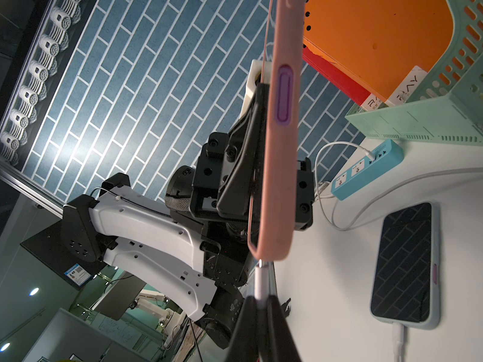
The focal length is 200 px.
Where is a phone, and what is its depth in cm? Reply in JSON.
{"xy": [405, 288], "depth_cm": 22.8}
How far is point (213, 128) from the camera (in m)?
0.637
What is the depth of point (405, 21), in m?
0.324
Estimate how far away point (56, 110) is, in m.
0.625
